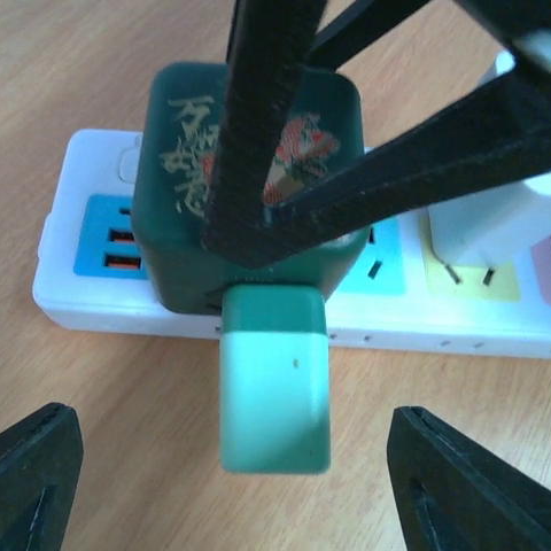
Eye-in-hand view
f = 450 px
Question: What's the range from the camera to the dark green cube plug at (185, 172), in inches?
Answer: 4.1in

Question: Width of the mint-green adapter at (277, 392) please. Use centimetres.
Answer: 2.6cm

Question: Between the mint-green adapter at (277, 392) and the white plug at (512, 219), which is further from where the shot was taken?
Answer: The white plug

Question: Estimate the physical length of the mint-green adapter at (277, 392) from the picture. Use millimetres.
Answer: 44mm

